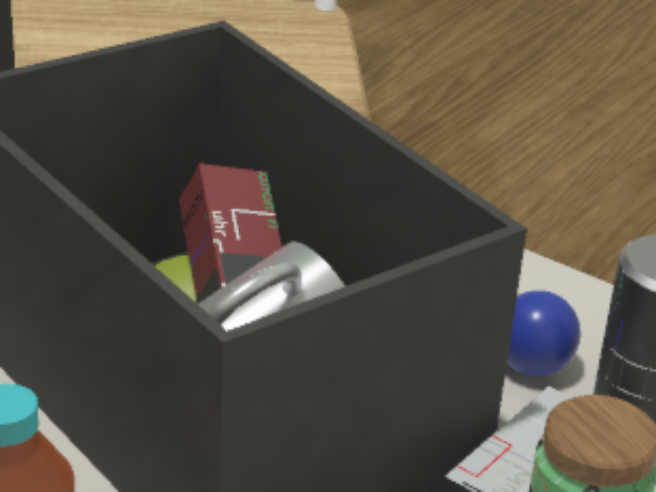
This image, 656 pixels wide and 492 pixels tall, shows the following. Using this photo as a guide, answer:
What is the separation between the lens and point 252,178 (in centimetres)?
98.5

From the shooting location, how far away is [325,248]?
1044mm

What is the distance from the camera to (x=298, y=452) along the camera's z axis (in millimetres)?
852

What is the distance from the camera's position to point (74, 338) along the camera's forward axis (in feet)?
3.018

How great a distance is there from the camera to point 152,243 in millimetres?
1125

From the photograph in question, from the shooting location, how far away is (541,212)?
8.697 ft

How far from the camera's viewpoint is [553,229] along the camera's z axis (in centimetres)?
260.8

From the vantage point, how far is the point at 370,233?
39.26 inches

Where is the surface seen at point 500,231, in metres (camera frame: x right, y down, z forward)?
(0.095, -0.008, 0.878)

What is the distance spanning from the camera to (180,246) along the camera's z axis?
3.744ft
